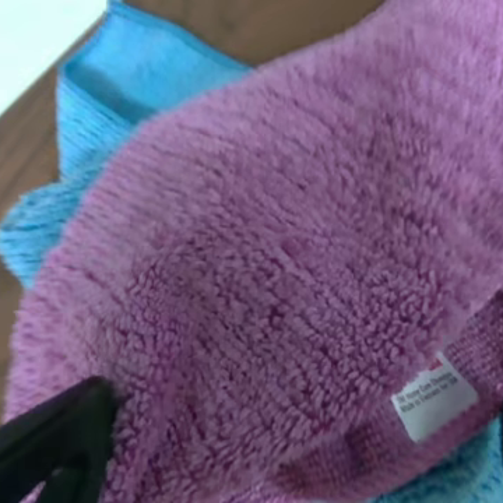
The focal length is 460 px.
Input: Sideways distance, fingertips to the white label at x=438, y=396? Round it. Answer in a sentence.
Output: Lining my fingers up with the white label at x=438, y=396 takes a sideways move of 3 centimetres to the right.
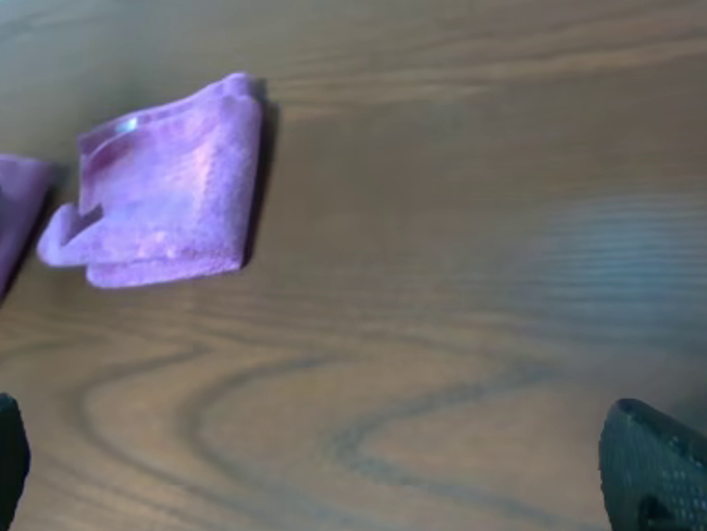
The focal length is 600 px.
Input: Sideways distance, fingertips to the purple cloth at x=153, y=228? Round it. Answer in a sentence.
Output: Lining my fingers up with the purple cloth at x=153, y=228 takes a sideways move of 10 centimetres to the left.
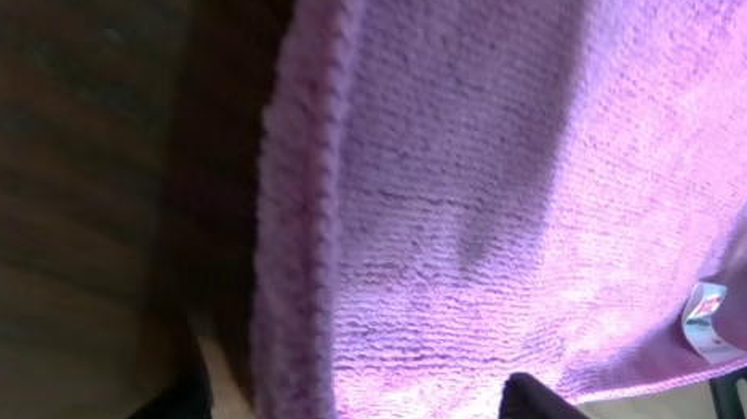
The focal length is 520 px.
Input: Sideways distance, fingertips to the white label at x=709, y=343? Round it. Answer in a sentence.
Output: Lining my fingers up with the white label at x=709, y=343 takes a sideways move of 15 centimetres to the right.
